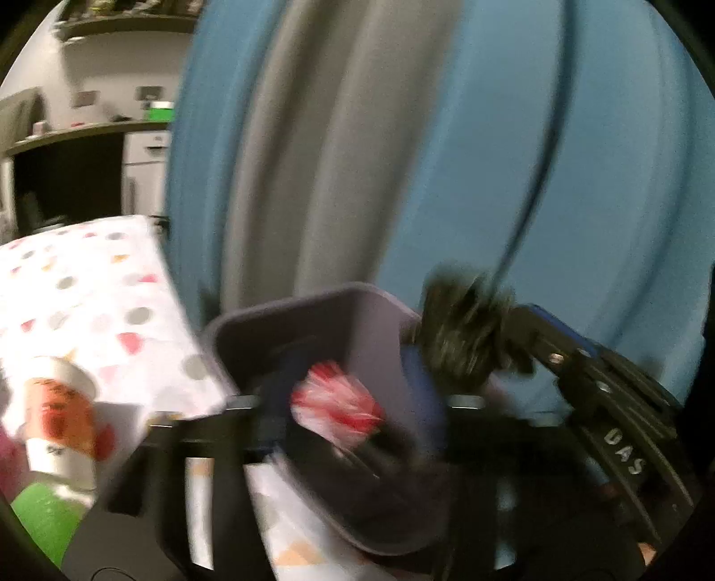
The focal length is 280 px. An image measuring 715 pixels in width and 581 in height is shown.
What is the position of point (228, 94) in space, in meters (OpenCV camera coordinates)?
(-0.244, -0.369, 0.389)

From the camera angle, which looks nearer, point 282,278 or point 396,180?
point 396,180

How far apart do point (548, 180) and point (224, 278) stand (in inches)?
21.20

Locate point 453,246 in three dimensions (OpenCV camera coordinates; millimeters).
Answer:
(104, -40, 271)

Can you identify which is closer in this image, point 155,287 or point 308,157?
point 155,287

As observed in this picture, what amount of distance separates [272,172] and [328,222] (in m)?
0.115

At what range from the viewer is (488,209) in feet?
0.776

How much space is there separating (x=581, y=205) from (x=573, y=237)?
3.0 cm

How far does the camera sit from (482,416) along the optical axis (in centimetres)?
7.6

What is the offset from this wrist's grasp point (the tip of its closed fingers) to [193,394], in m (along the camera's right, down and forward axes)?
(-0.138, 0.060, 0.059)

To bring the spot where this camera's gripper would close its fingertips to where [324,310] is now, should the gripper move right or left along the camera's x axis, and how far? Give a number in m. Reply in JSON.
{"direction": "left", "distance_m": 0.034}

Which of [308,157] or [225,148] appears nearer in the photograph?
[308,157]

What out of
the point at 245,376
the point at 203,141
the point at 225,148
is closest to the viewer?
the point at 245,376

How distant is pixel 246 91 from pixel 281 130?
0.138 metres

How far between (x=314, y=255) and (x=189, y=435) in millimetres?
319

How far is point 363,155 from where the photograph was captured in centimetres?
29.5

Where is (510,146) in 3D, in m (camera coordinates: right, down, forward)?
(0.149, -0.131, 0.203)

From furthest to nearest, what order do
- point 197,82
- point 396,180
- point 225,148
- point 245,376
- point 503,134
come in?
point 197,82
point 225,148
point 396,180
point 245,376
point 503,134

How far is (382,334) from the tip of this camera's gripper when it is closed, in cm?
21.9

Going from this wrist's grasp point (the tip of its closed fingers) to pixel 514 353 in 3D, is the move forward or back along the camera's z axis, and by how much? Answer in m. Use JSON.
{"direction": "back", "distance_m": 0.019}

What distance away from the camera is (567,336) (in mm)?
98

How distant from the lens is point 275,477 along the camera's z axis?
0.512 feet

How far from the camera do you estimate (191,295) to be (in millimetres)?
704

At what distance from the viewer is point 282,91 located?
0.284m

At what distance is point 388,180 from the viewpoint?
0.309m

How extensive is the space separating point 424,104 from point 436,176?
0.095 meters

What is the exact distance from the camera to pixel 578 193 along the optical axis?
0.171 m
